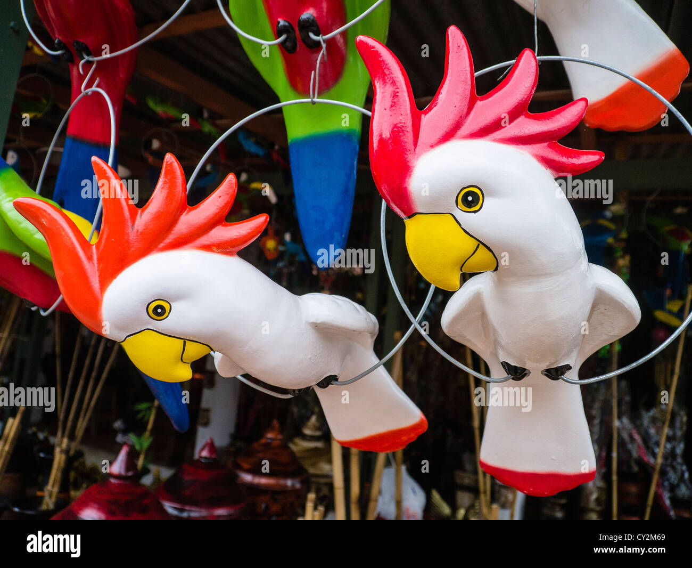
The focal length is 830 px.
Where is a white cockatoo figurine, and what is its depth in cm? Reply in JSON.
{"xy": [505, 241], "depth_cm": 60.3}
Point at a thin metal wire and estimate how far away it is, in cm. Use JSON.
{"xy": [110, 162], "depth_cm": 75.8}
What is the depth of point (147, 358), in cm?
66.8
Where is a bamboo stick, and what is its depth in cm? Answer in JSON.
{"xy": [398, 453], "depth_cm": 102.9}
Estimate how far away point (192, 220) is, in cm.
66.4
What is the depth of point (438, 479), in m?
1.245
